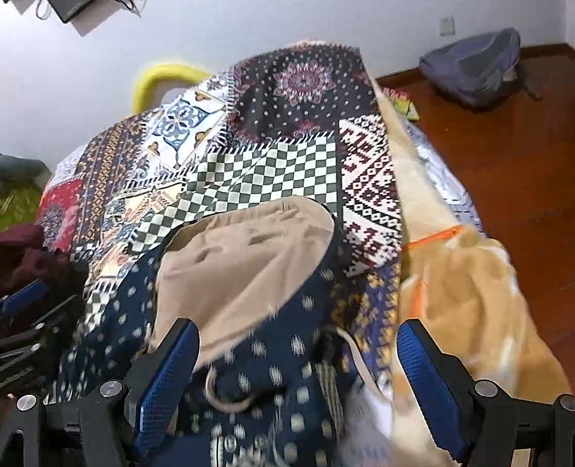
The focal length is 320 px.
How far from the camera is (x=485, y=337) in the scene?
190mm

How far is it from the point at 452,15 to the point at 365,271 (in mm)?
1371

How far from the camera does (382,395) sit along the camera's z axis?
180 millimetres

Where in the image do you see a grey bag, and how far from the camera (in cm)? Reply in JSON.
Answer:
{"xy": [475, 63], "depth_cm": 89.9}

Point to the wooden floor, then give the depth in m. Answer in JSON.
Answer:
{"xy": [537, 192], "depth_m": 0.744}

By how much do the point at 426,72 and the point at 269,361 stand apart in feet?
4.051

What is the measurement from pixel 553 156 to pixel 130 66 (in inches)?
64.10

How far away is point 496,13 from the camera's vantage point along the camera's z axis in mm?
957

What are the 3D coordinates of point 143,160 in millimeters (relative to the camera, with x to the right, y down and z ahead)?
(-247, -126, 497)

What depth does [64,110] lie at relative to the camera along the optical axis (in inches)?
43.99

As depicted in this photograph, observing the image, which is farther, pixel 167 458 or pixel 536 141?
pixel 536 141

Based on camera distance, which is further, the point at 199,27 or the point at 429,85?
the point at 429,85

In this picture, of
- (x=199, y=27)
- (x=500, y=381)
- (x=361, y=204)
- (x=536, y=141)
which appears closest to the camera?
(x=500, y=381)

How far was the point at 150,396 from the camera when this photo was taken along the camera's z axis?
7.0cm

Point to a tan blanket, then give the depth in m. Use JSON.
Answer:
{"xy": [460, 315], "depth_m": 0.205}

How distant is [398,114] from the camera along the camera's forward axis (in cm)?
44.9

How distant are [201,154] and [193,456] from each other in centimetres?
42.5

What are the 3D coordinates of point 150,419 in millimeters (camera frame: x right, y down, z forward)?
(-36, 48, 67)

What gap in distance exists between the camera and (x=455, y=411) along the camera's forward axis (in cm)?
6.2

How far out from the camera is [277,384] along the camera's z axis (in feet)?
0.674
